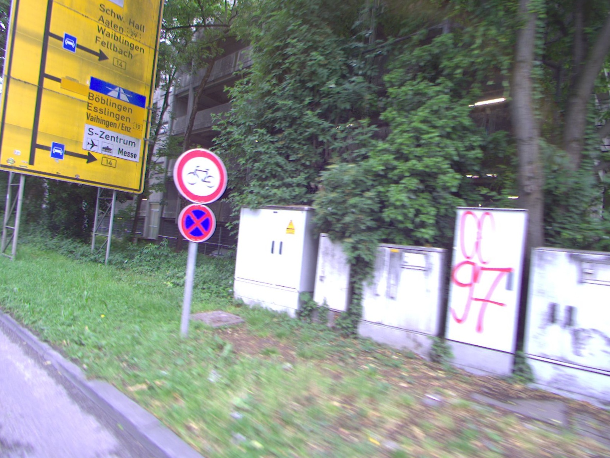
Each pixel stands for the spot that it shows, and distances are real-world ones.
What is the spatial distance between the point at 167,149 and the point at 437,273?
21136 millimetres

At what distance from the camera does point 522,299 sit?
486cm

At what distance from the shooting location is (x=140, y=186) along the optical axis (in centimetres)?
1082

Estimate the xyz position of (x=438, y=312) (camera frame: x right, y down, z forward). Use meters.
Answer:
(1.75, 1.05, 4.81)

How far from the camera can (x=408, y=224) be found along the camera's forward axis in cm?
508

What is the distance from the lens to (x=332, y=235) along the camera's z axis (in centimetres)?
576

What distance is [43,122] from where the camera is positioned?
30.7 ft

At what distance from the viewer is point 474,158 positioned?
5420 millimetres

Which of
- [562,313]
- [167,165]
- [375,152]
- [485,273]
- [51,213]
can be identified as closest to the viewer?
[562,313]

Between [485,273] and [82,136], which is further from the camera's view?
[82,136]

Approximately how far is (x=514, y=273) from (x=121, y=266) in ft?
30.9

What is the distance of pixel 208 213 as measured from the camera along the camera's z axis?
4.41 m

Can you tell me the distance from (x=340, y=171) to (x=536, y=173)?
2.61m

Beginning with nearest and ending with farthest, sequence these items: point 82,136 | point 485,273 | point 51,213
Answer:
point 485,273 < point 82,136 < point 51,213

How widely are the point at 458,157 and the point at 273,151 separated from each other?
3.20 metres

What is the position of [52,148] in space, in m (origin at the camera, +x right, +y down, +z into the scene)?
(-6.05, -1.85, 9.51)

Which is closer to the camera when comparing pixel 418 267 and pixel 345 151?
pixel 418 267

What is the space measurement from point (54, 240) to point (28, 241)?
3.27 ft

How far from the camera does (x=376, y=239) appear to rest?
5239 mm

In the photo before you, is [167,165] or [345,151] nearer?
[345,151]

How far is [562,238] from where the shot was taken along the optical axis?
496cm

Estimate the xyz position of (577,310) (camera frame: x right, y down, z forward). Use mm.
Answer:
(2961, 847, 3892)

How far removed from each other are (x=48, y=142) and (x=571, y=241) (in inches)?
432
